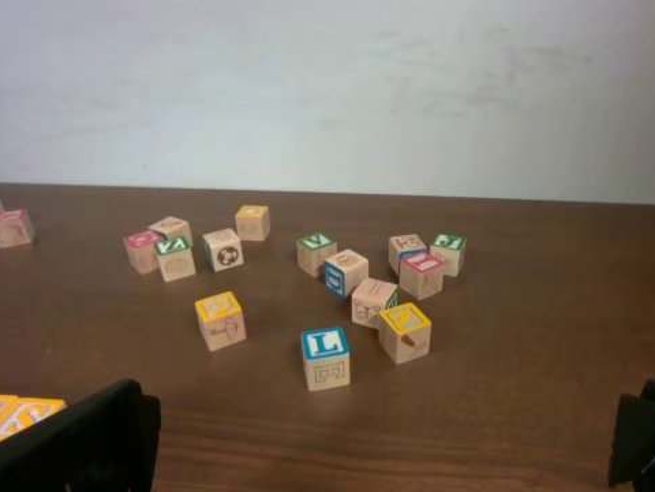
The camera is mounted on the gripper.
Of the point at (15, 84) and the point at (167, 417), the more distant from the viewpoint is the point at (15, 84).
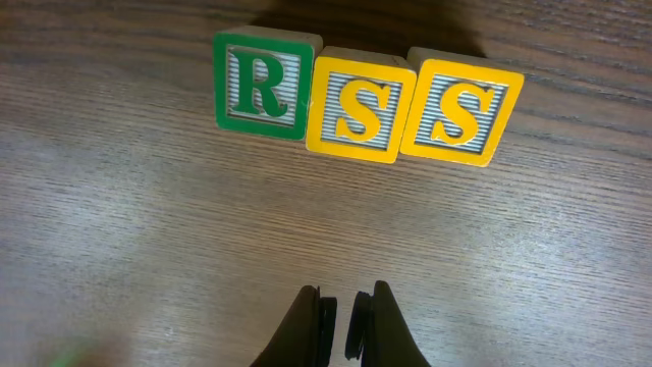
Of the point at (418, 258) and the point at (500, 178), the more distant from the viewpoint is the point at (418, 258).
